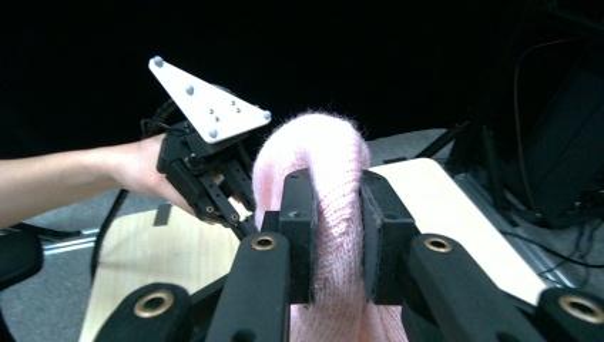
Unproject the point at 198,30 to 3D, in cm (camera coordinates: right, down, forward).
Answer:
(-31.0, -42.3, 92.9)

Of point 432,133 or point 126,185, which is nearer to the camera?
point 126,185

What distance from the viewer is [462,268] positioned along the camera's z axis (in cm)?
6.0

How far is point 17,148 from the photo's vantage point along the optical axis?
102.1 cm

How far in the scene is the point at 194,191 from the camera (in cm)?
25.7

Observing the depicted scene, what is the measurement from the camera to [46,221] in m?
1.350

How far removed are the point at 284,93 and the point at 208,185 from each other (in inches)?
36.63

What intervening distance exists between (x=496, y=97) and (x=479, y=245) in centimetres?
99.6

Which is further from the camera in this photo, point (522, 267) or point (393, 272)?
point (522, 267)

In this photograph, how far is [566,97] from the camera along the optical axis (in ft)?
3.478

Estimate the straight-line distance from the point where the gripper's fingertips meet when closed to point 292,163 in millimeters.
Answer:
18

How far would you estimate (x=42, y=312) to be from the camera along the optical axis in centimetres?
107.3

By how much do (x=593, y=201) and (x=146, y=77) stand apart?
5.722 feet

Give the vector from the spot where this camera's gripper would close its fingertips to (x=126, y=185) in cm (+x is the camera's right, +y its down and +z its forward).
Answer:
(-18.1, 0.8, 19.0)

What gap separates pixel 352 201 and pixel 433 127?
59.74 inches

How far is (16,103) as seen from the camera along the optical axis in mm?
936

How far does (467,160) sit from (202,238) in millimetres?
1385

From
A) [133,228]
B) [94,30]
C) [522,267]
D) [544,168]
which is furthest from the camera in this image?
[544,168]

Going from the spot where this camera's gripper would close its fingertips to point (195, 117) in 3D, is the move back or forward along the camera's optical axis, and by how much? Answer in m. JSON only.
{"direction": "forward", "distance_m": 0.109}

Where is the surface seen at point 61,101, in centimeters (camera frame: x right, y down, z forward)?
(-75.2, -21.6, 96.5)

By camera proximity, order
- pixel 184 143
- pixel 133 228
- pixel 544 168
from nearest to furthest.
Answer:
pixel 184 143 → pixel 133 228 → pixel 544 168

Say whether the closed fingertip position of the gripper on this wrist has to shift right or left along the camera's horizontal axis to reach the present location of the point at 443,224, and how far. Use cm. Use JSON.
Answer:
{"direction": "right", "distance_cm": 22.1}

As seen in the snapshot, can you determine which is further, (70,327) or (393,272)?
(70,327)

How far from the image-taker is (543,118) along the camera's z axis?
45.54 inches

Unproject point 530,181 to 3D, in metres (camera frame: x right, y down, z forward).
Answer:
(0.955, 0.046, 1.281)

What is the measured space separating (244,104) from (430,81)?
4.016 ft

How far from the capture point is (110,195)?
1460 mm
